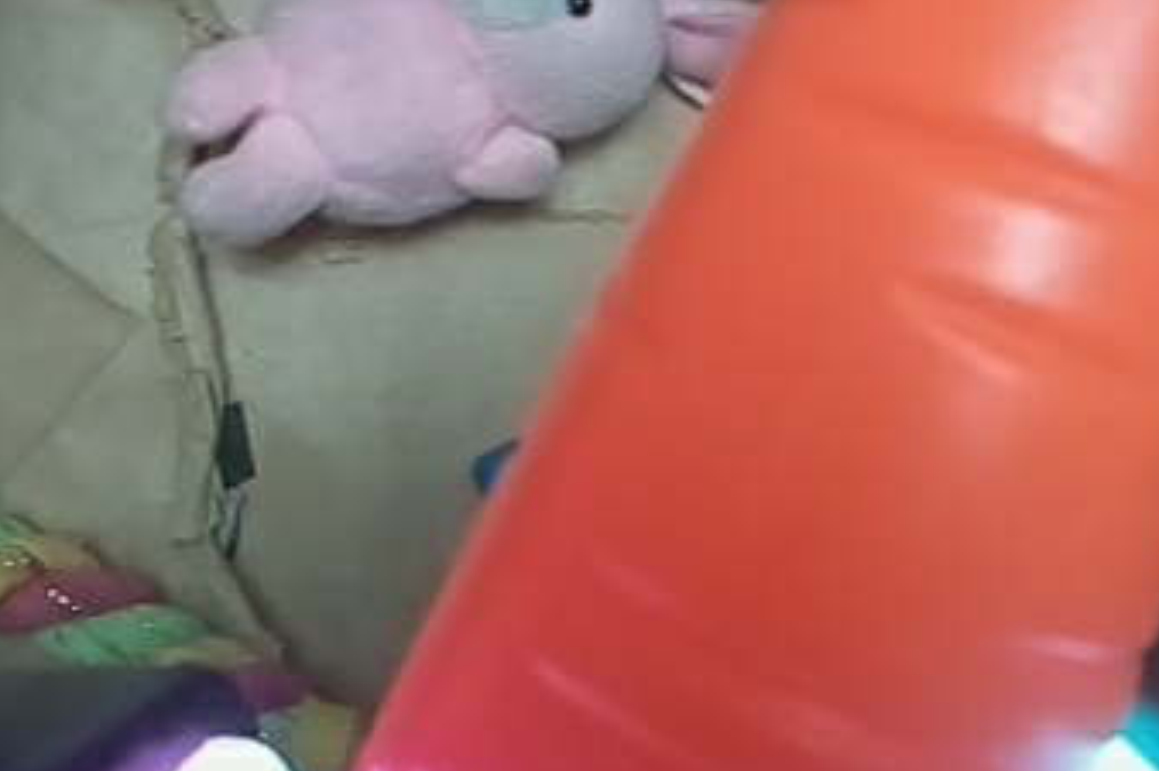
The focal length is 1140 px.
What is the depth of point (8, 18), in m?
0.184
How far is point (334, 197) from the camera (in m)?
0.176
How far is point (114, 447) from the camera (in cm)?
19.2
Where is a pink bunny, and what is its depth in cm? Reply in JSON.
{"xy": [409, 87], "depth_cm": 17.4}
